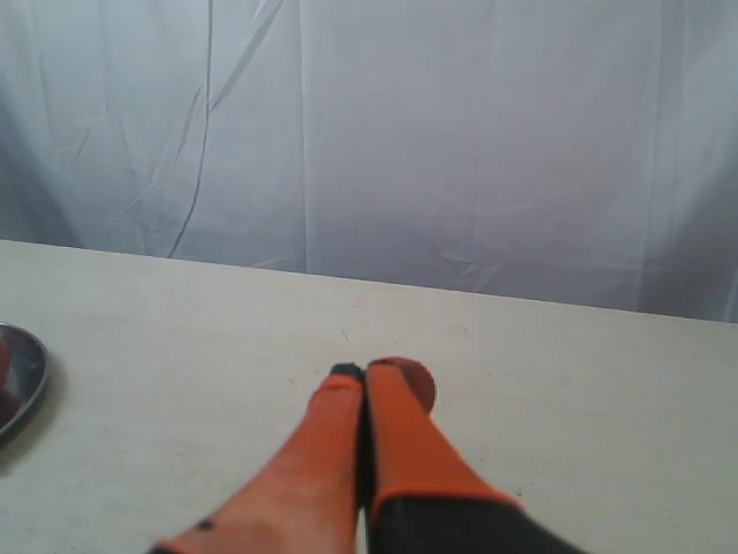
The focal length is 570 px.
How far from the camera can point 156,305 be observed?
640 millimetres

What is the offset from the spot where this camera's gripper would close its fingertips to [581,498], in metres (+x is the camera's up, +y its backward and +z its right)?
(-0.138, -0.278, 0.149)

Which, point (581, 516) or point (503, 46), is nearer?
point (581, 516)

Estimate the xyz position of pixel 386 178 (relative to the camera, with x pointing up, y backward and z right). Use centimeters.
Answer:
(10.9, -81.8, 2.8)

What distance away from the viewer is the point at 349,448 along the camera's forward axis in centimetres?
8.3

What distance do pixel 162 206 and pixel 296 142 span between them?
0.256 m

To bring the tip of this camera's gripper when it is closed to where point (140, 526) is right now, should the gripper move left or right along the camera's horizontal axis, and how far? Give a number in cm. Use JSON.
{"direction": "left", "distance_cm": 14.3}

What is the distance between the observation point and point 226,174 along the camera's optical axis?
34.31 inches

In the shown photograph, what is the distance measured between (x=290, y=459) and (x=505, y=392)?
1.512 ft

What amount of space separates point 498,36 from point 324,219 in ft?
1.141

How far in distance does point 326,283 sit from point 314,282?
16 mm

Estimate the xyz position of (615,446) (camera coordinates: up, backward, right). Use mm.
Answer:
(-150, -450, 194)

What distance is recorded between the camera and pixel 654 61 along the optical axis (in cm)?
71.1

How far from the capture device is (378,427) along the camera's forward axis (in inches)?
3.55

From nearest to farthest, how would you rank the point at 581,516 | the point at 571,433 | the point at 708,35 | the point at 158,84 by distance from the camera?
the point at 581,516 < the point at 571,433 < the point at 708,35 < the point at 158,84

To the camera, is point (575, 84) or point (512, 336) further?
point (575, 84)

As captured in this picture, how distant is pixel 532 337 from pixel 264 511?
572mm

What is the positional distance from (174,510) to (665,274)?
69.5 centimetres

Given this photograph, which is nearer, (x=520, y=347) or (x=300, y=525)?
(x=300, y=525)

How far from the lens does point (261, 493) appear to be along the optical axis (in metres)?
0.071

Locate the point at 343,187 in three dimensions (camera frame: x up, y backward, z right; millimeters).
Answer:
(98, -836, -36)

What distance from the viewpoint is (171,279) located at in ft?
2.317

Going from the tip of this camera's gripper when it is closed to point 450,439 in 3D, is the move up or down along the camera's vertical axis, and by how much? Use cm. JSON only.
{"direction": "down", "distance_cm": 11.4}

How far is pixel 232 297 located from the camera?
0.665 meters

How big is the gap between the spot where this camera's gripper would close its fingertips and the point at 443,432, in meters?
0.360

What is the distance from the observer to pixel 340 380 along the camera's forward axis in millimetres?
106

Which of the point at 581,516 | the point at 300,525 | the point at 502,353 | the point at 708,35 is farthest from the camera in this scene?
the point at 708,35
